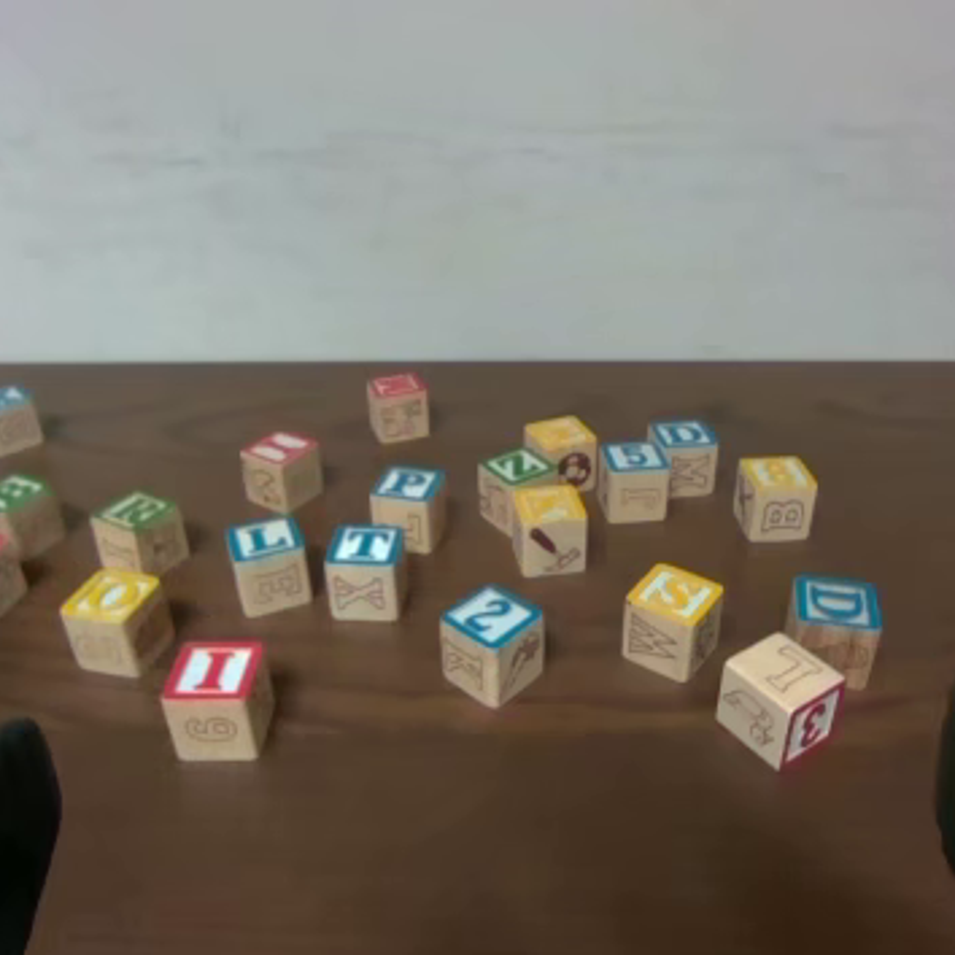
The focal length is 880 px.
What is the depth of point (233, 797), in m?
0.30
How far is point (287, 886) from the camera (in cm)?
27.5
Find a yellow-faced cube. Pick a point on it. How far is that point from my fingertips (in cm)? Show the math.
Where the fingertips would meet: pixel (488, 802), depth: about 9.5 cm
Yellow-faced cube: pixel (778, 484), depth: about 42.0 cm
Forward = object depth - fingertip depth = 42.0 - 9.5 = 32.5 cm
Right of the fingertips: about 13.8 cm
Down from the fingertips: about -3.3 cm
Straight-line distance = sqrt(forward^2 + right^2 + down^2) = sqrt(32.5^2 + 13.8^2 + (-3.3)^2) = 35.5 cm
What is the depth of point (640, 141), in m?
0.55
